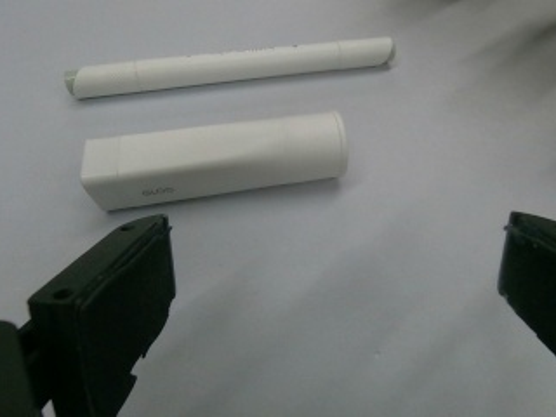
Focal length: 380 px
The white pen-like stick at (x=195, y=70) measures 0.012 m across.
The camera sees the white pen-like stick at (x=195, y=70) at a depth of 0.162 m.
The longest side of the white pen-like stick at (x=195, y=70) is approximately 0.143 m.
